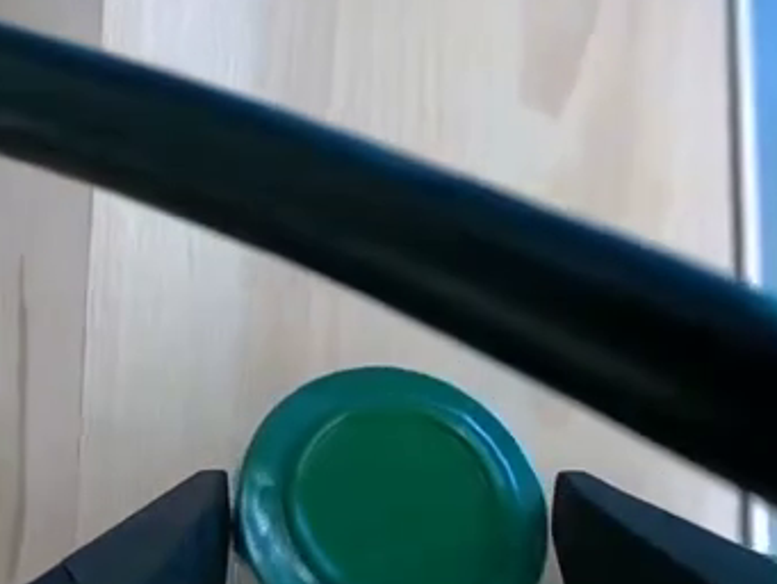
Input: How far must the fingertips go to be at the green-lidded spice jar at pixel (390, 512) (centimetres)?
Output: approximately 0.7 centimetres
